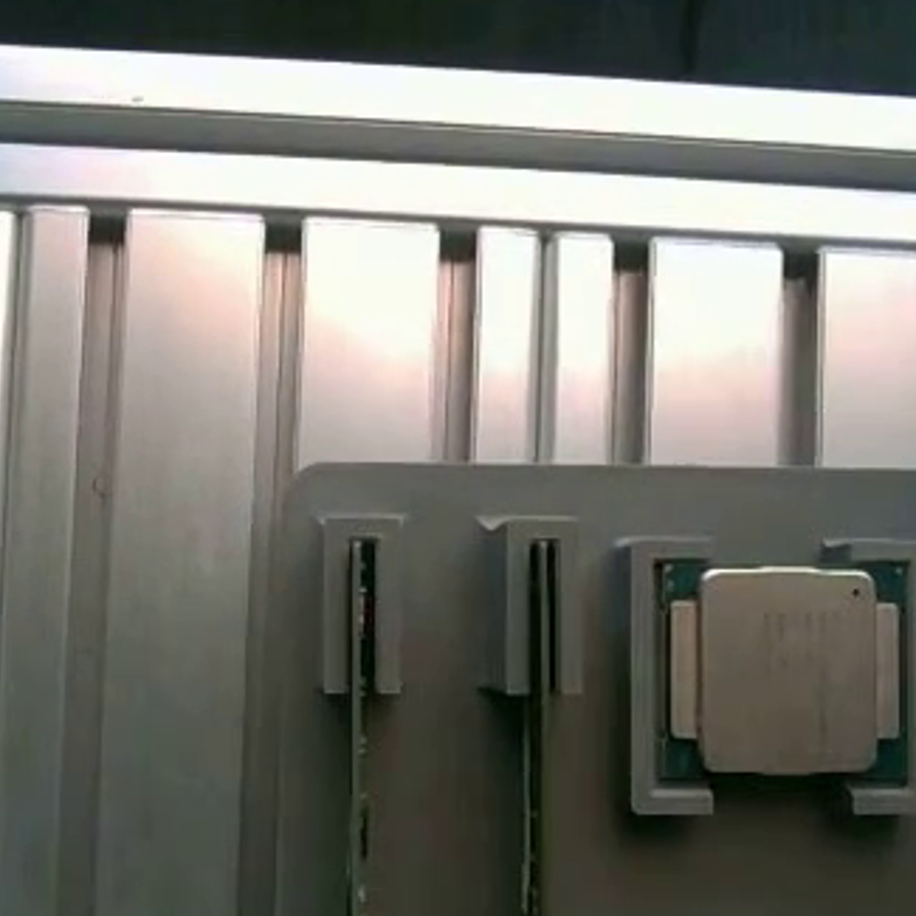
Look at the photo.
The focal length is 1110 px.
[INFO] the square silver processor real width: 0.037 m.
